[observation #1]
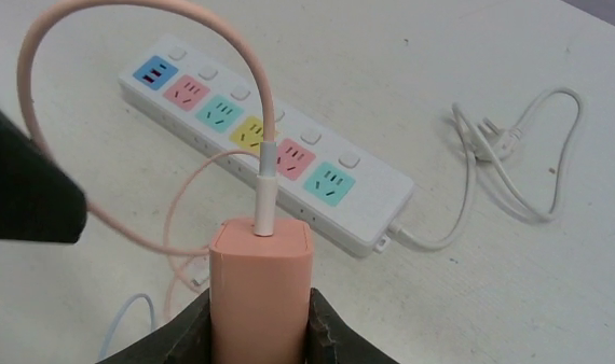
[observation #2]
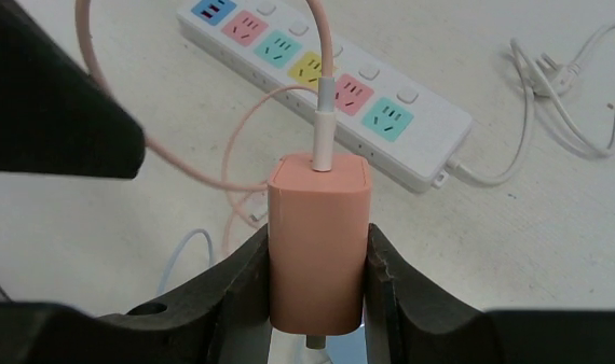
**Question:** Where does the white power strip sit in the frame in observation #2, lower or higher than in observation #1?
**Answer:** higher

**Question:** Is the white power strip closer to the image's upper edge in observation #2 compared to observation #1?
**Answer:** yes

